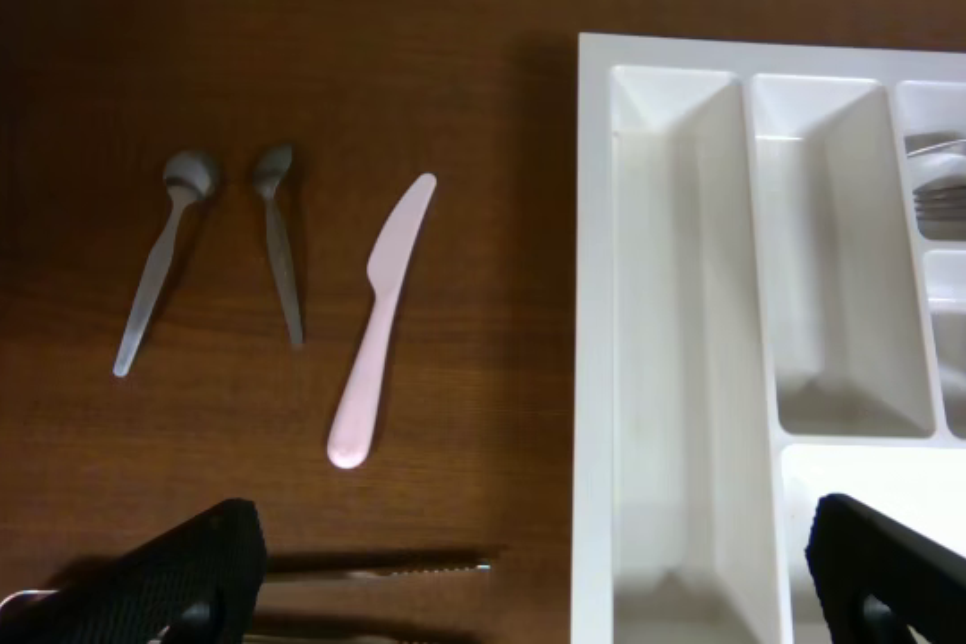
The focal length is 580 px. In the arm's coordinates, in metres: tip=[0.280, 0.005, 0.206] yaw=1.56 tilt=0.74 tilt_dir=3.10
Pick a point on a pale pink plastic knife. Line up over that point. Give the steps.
Pale pink plastic knife: at (353, 426)
Going straight down, the gripper lands at: (523, 504)
Error right in the image ≈ -0.089 m
Error up in the image ≈ 0.038 m
Image right, in the arm's axes = (cos(yaw), sin(yaw)) = (cos(1.56), sin(1.56)) = (0.011, 1.000)
Image up, in the arm's axes = (-sin(yaw), cos(yaw)) = (-1.000, 0.011)
Move = error right × image right + error up × image up = -0.089 × (0.011, 1.000) + 0.038 × (-1.000, 0.011) = (-0.039, -0.089) m
New position = tip + move = (0.280, 0.005) + (-0.039, -0.089) = (0.241, -0.084) m
Distance to move = √((-0.039)² + (-0.089)²) = 0.097 m
Lined up to begin with (within 0.02 m)? 0.097 ≥ 0.02, so no
